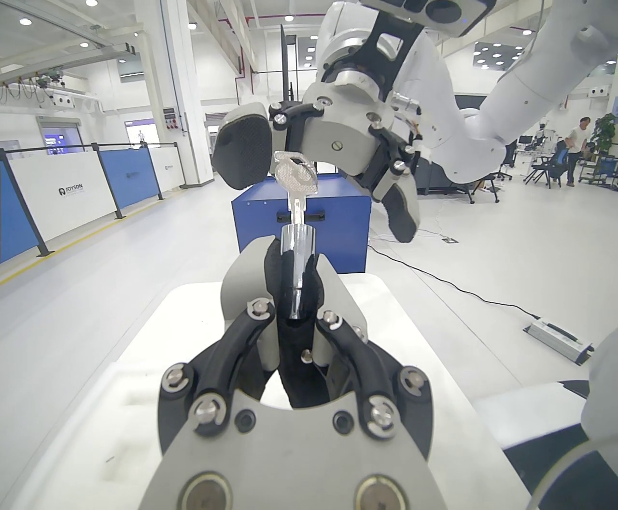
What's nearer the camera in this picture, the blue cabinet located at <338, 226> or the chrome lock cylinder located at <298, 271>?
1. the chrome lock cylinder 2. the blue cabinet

1

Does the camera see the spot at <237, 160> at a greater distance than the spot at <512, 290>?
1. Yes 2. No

2

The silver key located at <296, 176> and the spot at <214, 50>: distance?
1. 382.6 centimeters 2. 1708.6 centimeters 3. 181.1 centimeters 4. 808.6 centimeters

4

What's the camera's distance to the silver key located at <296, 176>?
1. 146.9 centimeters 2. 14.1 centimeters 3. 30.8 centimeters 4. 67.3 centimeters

2

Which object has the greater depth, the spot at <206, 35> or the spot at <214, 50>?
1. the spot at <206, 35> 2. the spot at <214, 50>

2

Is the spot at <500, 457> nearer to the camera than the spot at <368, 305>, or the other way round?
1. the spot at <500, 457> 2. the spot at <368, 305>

1

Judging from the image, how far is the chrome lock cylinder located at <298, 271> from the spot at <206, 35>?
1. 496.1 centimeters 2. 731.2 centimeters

2

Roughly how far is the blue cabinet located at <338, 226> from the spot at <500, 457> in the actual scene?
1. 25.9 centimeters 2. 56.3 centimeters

2

